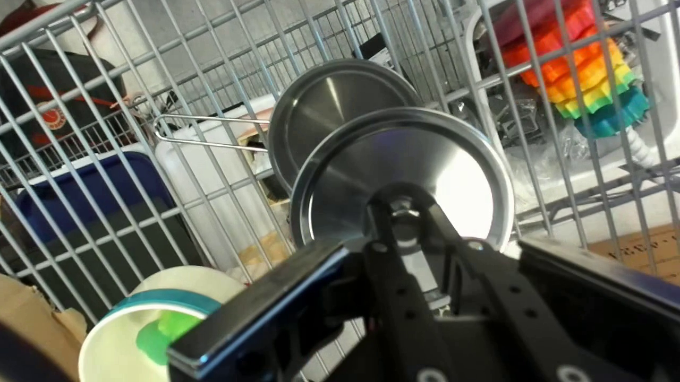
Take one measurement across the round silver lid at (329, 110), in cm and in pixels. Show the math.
True span ≈ 9.2 cm
Edge pixels: (269, 151), (390, 70)
Span in pixels = √((390 − 269)² + (151 − 70)²) = 146 px
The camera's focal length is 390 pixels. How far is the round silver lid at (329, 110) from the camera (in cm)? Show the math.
Depth = focal length × true span / span in pixels = 390 × 9.2 / 146 = 24.6 cm
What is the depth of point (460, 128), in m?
0.181
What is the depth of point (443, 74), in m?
0.808
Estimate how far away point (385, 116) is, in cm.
18.1
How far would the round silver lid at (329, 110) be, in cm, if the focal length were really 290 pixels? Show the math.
Depth = focal length × true span / span in pixels = 290 × 9.2 / 146 = 18.3 cm
